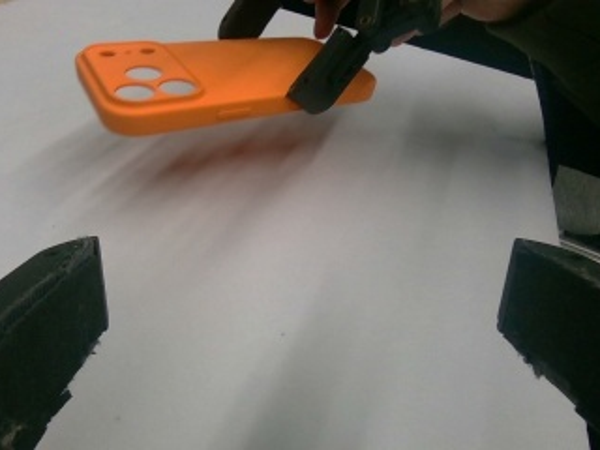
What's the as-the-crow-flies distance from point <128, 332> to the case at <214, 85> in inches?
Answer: ~4.6 inches.
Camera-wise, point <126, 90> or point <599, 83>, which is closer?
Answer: Point <126, 90>.
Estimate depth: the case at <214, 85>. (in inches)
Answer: ~7.3 inches.
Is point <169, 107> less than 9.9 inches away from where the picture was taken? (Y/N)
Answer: Y.
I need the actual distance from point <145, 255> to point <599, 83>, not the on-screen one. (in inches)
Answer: ~12.0 inches.
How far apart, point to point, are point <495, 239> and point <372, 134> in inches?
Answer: ~4.5 inches.
